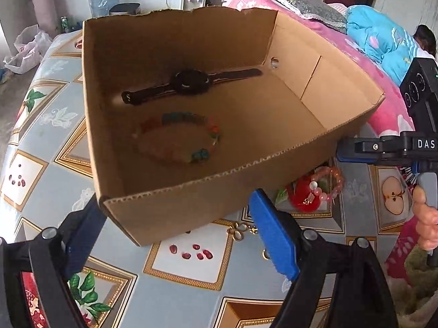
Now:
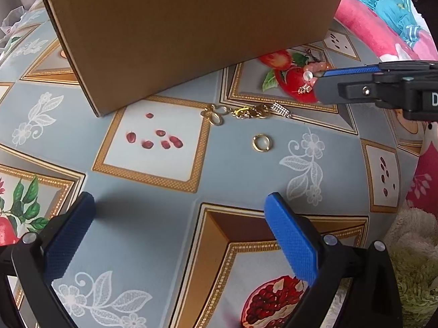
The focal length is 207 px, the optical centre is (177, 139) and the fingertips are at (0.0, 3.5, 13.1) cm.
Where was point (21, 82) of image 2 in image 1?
[56, 165]
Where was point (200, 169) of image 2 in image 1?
[224, 274]
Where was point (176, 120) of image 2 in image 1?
[208, 236]
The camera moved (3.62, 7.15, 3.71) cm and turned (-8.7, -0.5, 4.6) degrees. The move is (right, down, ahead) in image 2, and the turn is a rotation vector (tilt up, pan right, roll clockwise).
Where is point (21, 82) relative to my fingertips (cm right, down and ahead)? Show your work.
Match in image 1: (56, 165)
Lens distortion: too large to triangulate
Depth by eye: about 17.2 cm
Right of the camera: about -17.1 cm
Down from the camera: about -6.2 cm
From the fingertips = (right, down, depth) - fingertips = (-17.1, -6.2, 17.2) - (0.0, 3.5, 13.1) = (-17.1, -9.7, 4.1) cm
Between the fingers? no
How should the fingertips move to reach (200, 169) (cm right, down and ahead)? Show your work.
Match in image 1: (224, 274)
Lens distortion: too large to triangulate
Depth by eye: about 12.6 cm
Right of the camera = (x - centre x) * depth / focal length = (200 - 177) * 12.6 / 207 = 1.4 cm
Down from the camera = (y - centre y) * depth / focal length = (169 - 139) * 12.6 / 207 = 1.8 cm
From the fingertips = (right, down, depth) - fingertips = (1.4, 1.8, 12.6) - (0.0, 3.5, 13.1) = (1.4, -1.7, -0.5) cm
Between the fingers? maybe
